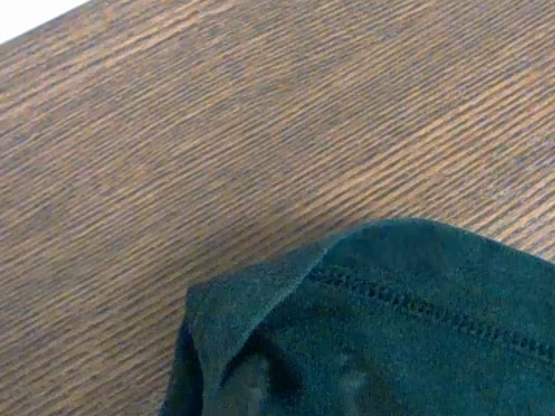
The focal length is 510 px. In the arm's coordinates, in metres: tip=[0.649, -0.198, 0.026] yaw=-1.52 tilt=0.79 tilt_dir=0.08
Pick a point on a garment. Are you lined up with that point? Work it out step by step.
Garment: at (405, 351)
Spot straight below the gripper: (307, 375)
Gap right in the picture ≈ 0.023 m
Gap up in the picture ≈ 0.006 m
Picture right, in the arm's axes = (cos(yaw), sin(yaw)) = (cos(-1.52), sin(-1.52)) = (0.051, -0.999)
Picture up, in the arm's axes = (-sin(yaw), cos(yaw)) = (0.999, 0.051)
Move = gap right × picture right + gap up × picture up = 0.023 × (0.051, -0.999) + 0.006 × (0.999, 0.051) = (0.007, -0.023) m
New position = tip + move = (0.649, -0.198) + (0.007, -0.023) = (0.656, -0.221) m
Length of the move = √(0.007² + (-0.023)²) = 0.024 m
Lined up (within 0.02 m)? 0.024 ≥ 0.02, so no
